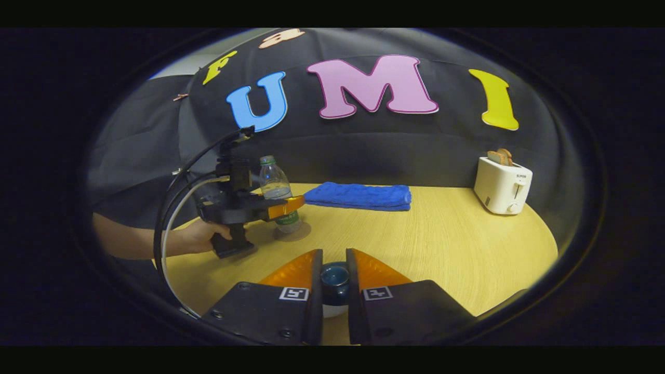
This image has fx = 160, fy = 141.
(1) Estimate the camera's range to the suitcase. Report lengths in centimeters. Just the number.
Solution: no suitcase in view
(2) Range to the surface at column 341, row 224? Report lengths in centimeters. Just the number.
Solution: 39.2
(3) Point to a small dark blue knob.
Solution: column 333, row 275
